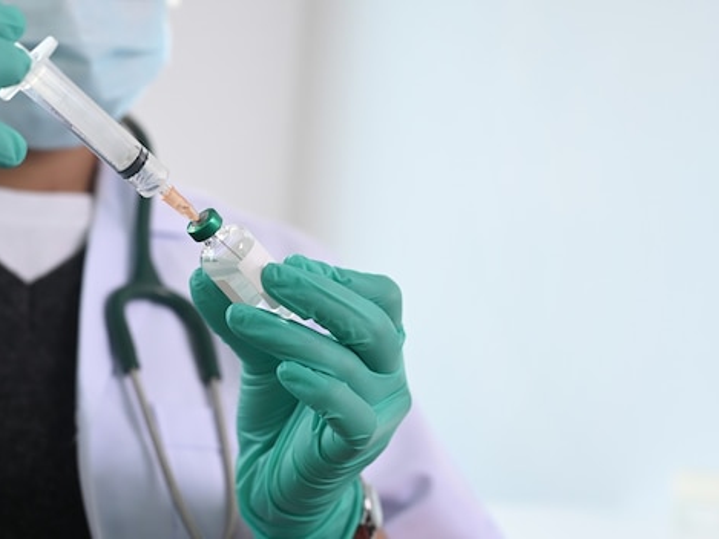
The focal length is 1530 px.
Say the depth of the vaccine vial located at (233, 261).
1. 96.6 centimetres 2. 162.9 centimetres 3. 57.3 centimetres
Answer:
3
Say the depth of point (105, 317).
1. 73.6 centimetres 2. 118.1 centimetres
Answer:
1
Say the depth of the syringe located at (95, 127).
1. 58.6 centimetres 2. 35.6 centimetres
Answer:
1
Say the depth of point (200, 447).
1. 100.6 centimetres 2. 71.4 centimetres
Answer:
2
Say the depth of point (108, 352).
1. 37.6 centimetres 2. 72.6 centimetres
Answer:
2
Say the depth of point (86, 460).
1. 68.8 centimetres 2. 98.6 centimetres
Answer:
1
